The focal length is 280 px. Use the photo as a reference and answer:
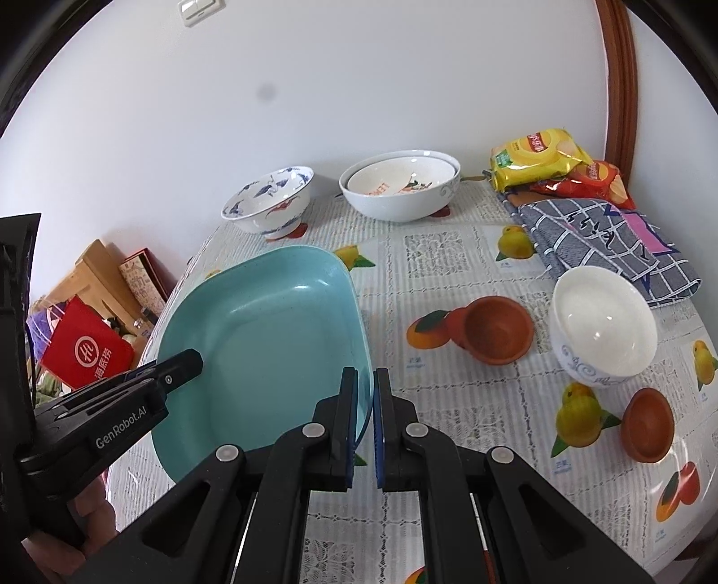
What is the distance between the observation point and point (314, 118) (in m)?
0.434

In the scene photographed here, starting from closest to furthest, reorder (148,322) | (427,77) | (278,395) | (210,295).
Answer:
(278,395) → (210,295) → (427,77) → (148,322)

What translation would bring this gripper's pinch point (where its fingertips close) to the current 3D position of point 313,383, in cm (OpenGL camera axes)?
(-3.2, -1.1, -3.3)

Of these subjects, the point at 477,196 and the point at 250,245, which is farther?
the point at 250,245

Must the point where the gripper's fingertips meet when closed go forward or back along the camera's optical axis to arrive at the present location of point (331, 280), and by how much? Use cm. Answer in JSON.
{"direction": "forward", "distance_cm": 5.8}

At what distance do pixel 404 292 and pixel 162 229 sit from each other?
0.708m

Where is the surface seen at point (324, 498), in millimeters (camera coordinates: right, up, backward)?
(-35, -162, -190)

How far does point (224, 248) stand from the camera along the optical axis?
0.501m

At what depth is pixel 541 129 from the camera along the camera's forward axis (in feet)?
1.304

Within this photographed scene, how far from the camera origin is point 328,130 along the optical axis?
17.77 inches

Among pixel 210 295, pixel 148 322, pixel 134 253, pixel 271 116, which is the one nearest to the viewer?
pixel 210 295

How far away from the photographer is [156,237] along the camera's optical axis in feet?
2.029

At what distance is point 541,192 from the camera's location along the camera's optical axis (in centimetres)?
38.3

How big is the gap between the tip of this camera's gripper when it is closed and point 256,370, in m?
0.089

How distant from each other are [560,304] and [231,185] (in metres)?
0.640

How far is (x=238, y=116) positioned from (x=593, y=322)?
669 millimetres

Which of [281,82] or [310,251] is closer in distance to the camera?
[310,251]

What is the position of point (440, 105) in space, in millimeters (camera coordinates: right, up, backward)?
(141, 374, -403)

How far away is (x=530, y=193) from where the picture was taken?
39.3cm

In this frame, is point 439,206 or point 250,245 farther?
point 250,245

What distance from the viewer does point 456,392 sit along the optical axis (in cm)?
23.2

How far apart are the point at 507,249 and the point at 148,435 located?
54.5cm

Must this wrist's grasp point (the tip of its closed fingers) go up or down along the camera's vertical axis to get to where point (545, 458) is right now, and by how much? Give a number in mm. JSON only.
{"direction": "down", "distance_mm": 91}

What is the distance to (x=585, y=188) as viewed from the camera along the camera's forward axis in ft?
1.056

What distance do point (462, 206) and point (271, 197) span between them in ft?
1.220

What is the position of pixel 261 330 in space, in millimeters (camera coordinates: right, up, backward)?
(-76, -18, -194)

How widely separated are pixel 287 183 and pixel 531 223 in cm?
44.6
